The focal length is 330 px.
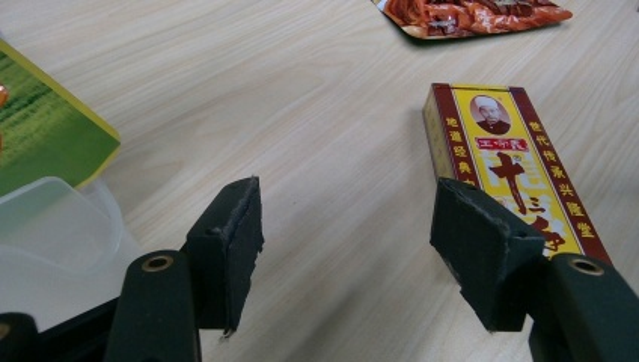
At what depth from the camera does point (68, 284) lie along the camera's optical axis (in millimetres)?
151

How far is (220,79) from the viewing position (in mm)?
237

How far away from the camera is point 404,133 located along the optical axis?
0.211 metres

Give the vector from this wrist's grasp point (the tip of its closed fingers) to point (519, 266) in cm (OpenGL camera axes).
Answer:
(3.3, -1.1, 4.4)

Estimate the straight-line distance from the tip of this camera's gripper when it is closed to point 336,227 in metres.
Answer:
0.060

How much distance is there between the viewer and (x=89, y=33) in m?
0.264

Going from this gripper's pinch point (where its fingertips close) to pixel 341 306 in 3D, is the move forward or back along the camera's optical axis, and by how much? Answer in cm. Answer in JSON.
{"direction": "forward", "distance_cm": 3.4}

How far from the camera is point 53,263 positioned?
0.509 ft

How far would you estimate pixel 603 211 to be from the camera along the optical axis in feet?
0.595

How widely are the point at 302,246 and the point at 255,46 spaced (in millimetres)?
177

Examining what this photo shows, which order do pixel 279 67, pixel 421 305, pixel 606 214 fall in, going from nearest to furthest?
pixel 421 305 → pixel 606 214 → pixel 279 67

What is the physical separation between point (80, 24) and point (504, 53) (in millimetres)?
352

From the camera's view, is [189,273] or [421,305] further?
[421,305]

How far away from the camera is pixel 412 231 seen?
0.560 ft

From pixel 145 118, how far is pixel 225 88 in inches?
2.21

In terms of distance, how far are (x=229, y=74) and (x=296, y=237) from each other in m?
0.140

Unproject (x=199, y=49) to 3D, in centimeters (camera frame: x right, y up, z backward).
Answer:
(-9.5, 10.4, -25.6)

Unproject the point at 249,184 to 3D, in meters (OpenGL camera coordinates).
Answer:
(-0.020, -0.001, -0.093)

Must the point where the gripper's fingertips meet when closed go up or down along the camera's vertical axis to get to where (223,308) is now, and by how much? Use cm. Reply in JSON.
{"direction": "down", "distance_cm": 2.0}

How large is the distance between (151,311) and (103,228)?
136 mm

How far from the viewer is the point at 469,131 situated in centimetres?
17.9

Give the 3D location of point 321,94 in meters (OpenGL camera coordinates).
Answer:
(0.001, 0.061, -0.230)

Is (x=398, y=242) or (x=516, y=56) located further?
(x=516, y=56)

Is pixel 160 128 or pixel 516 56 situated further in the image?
pixel 516 56

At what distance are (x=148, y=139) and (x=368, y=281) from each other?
155mm

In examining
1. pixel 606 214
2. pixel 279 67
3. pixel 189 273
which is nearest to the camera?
pixel 189 273

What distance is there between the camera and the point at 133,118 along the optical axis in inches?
8.33
